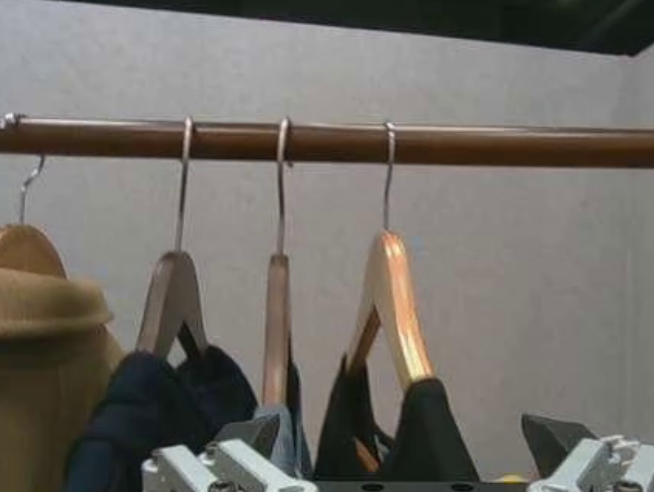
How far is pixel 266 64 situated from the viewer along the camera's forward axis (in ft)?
3.312

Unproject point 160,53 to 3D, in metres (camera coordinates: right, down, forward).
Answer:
(-0.260, -0.301, 1.001)

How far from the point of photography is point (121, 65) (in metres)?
0.997

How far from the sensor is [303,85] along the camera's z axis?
1011mm

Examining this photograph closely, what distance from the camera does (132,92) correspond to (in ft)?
3.256

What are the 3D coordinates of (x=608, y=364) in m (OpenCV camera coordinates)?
(0.463, 0.194, 0.953)

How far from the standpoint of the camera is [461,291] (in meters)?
0.983

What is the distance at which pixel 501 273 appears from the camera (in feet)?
3.241

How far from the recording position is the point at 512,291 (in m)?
0.984

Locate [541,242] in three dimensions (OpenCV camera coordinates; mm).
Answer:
(357, -6, 986)

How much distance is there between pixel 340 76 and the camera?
101.5cm

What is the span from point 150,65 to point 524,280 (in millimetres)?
692

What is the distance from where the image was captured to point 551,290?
0.980 m
